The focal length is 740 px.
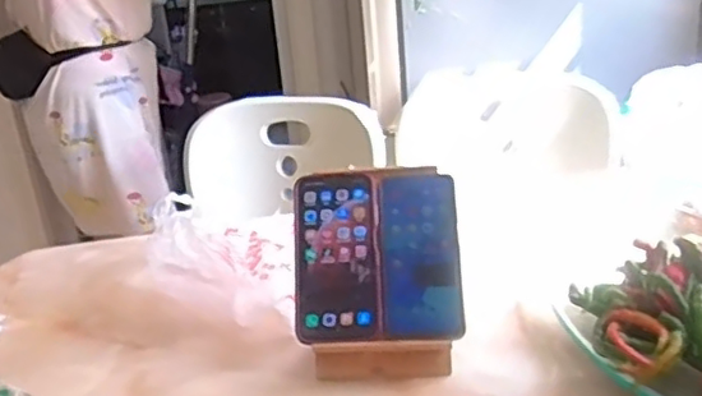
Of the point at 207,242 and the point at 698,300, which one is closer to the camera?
the point at 698,300

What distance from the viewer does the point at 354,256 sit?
27.78 inches

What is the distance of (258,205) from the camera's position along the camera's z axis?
1.446 metres

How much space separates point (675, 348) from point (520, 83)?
995 millimetres

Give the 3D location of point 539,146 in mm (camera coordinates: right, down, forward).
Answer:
(370, -102, 1457)

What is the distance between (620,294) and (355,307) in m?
0.245

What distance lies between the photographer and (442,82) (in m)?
1.481

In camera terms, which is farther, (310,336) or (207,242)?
(207,242)

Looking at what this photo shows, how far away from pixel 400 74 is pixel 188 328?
2.625 feet

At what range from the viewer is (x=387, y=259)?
2.323 ft

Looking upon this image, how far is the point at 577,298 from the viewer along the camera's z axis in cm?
69.1

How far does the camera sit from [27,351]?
2.566 ft

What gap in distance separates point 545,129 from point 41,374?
104.8cm

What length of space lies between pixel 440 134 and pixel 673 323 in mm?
907

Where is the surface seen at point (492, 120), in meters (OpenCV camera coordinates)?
(0.287, -0.157, 1.508)

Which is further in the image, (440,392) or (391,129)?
(391,129)

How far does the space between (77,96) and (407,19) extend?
71.4cm

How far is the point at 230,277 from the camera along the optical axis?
2.579ft

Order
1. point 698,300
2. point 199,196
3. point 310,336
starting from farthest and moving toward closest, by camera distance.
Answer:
point 199,196 → point 310,336 → point 698,300

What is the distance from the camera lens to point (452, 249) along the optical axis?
704 millimetres

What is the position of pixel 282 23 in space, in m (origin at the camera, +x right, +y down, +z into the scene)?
(-0.199, -0.507, 2.155)

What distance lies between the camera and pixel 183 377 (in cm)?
73.2

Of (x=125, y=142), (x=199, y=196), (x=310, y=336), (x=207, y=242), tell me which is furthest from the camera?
(x=125, y=142)
